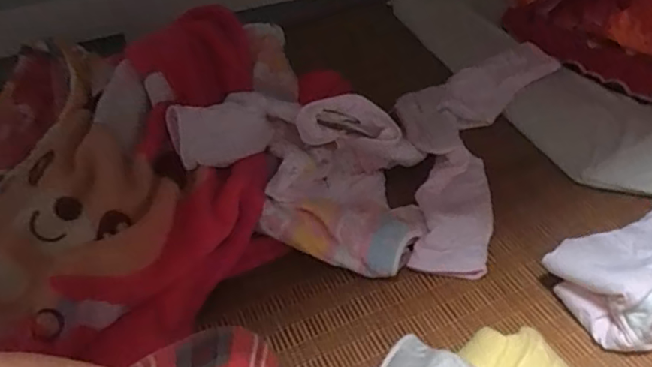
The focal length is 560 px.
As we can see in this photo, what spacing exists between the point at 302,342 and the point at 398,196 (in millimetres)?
265

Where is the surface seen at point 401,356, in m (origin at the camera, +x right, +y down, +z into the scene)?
(0.082, 0.185, 0.604)

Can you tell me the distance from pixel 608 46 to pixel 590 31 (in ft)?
0.152

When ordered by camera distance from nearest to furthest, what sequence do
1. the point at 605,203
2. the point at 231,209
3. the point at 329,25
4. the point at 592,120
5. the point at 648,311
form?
the point at 648,311 → the point at 231,209 → the point at 605,203 → the point at 592,120 → the point at 329,25

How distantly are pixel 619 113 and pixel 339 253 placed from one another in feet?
1.834

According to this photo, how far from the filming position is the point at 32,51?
38.99 inches

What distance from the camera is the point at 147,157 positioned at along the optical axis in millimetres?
735

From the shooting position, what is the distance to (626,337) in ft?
2.011

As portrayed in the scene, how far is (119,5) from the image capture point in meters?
1.130

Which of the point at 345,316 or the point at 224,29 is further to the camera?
the point at 224,29

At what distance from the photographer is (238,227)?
0.731 metres

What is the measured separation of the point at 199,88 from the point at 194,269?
0.351 metres

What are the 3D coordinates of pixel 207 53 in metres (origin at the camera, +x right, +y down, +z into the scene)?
(-0.189, -0.208, 0.903)

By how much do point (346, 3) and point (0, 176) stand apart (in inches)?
31.75

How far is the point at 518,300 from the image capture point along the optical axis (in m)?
0.702

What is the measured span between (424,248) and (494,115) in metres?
0.340

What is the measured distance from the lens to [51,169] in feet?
2.388

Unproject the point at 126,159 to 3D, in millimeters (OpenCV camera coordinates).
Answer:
(-251, -31, 723)

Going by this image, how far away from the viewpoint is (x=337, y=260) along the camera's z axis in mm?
722

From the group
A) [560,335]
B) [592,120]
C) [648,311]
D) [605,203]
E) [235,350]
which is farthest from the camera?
[592,120]

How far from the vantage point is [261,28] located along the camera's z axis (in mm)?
972

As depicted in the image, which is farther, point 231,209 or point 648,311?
point 231,209

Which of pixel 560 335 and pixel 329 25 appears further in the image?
pixel 329 25
